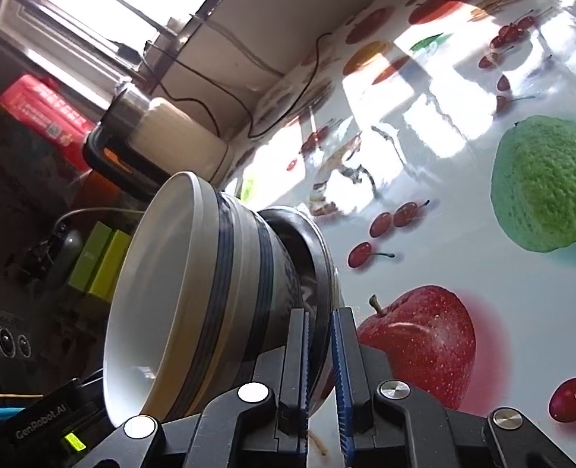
depth of the point at <277, 8>
Roughly 583 mm
Estimate depth: the white bowls near <193, 296>.
Roughly 100 mm
Looking at this photo, is the point at <81, 168> farther from the camera than the point at <162, 428>?
Yes
